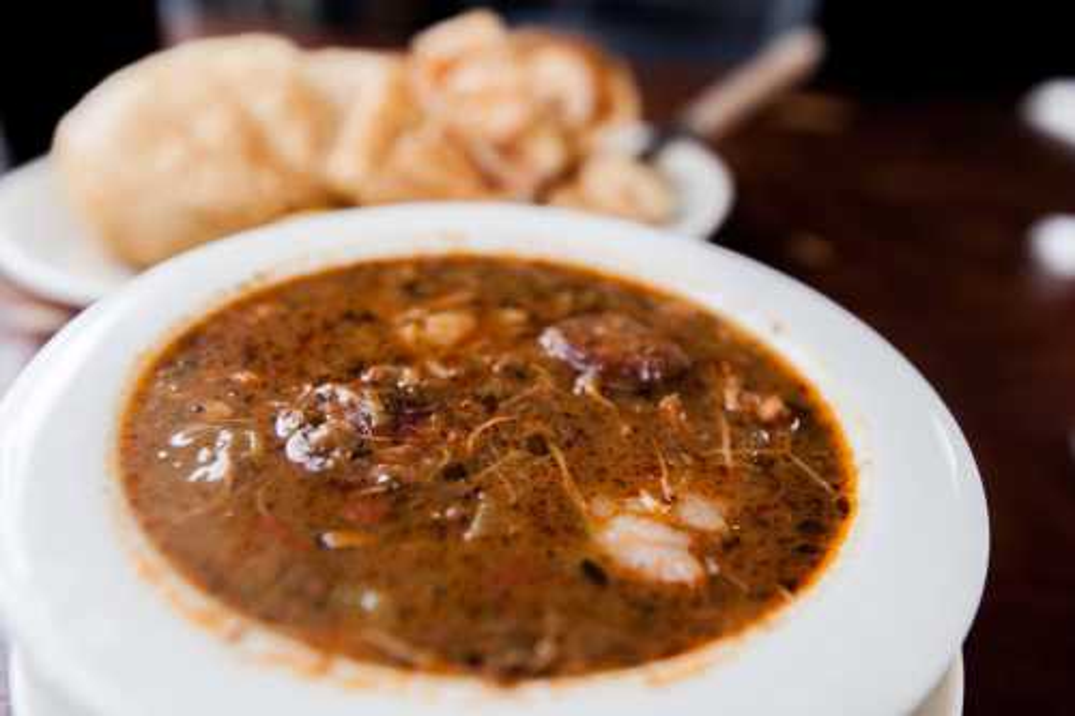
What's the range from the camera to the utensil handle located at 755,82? about 49.3 centimeters
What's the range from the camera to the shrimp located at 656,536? about 26.3 centimeters
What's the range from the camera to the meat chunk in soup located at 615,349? about 30.2 centimeters
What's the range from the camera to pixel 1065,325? about 41.0 centimeters
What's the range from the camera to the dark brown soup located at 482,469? about 27.1 centimeters
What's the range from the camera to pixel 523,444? about 27.8 centimeters
